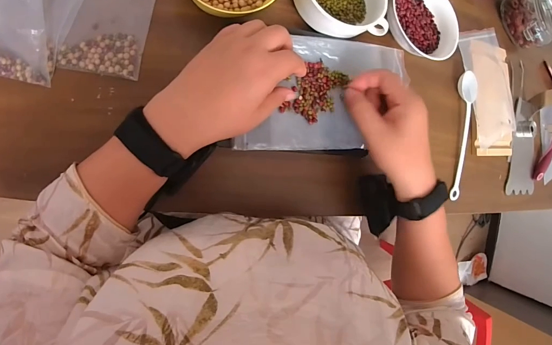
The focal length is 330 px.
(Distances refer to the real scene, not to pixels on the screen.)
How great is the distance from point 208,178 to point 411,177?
223 mm

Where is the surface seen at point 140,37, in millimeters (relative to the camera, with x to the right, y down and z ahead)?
(-148, -151, 326)

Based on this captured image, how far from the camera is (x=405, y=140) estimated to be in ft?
1.065

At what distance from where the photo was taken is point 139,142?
256mm

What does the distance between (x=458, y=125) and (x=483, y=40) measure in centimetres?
15.5

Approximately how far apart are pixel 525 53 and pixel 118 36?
0.752m

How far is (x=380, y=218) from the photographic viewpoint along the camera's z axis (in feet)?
1.258

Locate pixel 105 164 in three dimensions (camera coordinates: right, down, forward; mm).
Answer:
(-151, -7, 268)

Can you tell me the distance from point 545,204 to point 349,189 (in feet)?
1.799

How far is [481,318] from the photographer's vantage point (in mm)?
742

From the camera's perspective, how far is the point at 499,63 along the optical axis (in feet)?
1.538

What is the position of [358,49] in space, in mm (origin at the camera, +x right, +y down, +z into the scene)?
(105, -150, 386)

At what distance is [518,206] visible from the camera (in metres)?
0.551

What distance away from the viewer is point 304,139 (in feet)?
1.236

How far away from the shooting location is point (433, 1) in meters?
0.396

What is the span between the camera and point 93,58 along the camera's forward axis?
31.0 cm

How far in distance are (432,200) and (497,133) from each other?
266 millimetres

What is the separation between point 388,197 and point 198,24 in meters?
0.290
